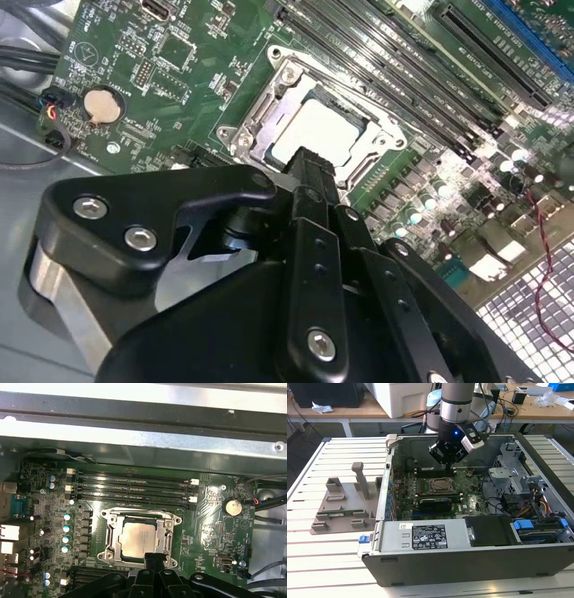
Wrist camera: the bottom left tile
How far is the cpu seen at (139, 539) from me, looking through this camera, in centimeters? 22.2cm
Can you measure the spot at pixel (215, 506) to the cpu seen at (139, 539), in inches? 4.2in
